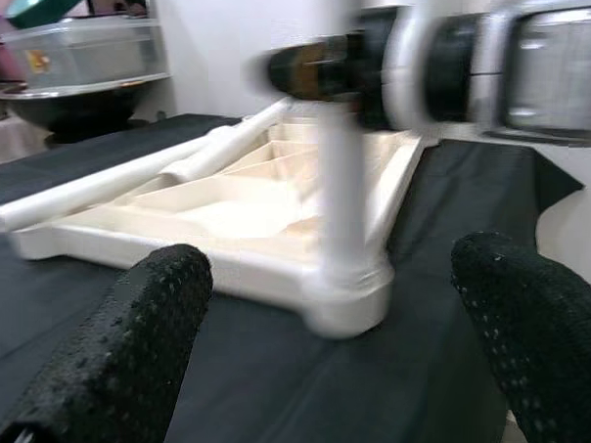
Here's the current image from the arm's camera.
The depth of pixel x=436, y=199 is 47.2 centimetres.
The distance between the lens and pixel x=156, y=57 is 94.5 centimetres.
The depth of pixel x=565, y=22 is 12.3 centimetres.
